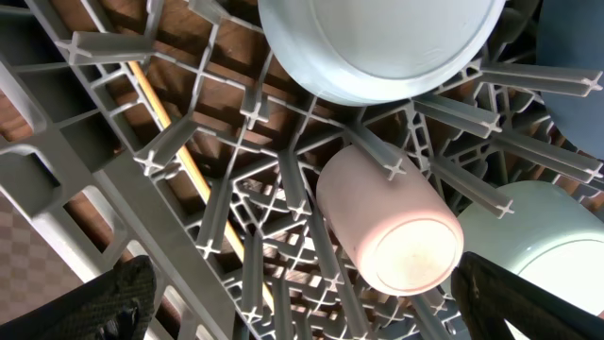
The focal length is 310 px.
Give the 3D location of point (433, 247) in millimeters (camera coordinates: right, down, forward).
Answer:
(68, 40, 155)

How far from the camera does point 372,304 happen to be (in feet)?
0.944

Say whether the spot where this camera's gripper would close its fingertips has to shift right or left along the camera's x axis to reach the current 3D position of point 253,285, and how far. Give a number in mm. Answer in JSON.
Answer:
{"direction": "left", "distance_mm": 29}

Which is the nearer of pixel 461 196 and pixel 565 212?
pixel 565 212

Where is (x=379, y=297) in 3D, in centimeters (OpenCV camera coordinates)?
(7.7, 12.3, 29.3)

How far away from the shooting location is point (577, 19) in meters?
0.159

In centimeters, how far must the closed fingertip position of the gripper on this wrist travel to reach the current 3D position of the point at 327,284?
19.3

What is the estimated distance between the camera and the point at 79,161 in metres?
0.168

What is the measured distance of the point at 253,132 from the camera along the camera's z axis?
23.4 cm

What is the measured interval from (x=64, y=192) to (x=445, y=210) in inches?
7.57

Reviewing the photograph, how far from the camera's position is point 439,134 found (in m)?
0.240

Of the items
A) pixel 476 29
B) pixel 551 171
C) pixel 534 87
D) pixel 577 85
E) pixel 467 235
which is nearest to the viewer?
pixel 476 29

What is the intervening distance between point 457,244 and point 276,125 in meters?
0.144

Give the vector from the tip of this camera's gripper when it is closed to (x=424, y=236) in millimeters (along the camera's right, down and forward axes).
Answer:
(62, -1, 57)

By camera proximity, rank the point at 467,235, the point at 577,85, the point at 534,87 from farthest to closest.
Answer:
the point at 467,235 > the point at 534,87 > the point at 577,85

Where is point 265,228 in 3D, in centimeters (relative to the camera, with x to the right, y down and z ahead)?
(-2.8, 4.9, 25.1)

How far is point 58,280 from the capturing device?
0.260m

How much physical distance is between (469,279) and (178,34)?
215mm

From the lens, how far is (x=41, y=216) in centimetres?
13.7

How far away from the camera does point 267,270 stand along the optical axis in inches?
10.85

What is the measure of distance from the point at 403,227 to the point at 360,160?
5.7cm

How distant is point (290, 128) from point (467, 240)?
0.498 feet

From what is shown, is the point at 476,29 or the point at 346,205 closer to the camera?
the point at 476,29

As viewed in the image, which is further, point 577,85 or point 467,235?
point 467,235

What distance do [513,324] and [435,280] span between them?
0.106 metres

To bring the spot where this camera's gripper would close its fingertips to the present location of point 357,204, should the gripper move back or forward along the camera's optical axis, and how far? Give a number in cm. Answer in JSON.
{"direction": "forward", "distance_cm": 7.4}

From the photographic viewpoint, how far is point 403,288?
0.534 ft
